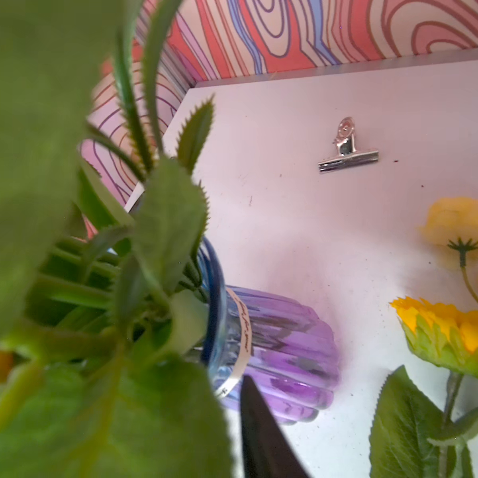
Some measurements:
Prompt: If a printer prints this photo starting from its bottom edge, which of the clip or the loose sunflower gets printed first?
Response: the loose sunflower

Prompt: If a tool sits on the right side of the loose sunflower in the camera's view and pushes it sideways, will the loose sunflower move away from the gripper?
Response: no

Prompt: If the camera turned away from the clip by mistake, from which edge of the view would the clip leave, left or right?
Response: right

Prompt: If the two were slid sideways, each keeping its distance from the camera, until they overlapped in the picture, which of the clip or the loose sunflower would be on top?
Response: the loose sunflower

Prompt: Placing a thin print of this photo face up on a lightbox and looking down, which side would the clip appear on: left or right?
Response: right

